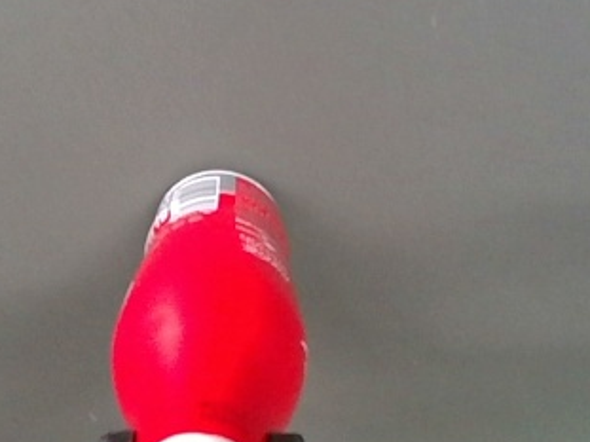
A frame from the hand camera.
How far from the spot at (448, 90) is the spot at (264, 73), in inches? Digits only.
2.9
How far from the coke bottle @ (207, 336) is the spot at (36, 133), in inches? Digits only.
6.1
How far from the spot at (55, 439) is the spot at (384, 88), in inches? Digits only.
8.1
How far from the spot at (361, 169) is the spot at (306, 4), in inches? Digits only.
2.7
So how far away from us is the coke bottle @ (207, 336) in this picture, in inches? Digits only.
6.3
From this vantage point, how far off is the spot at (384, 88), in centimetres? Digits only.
29.1
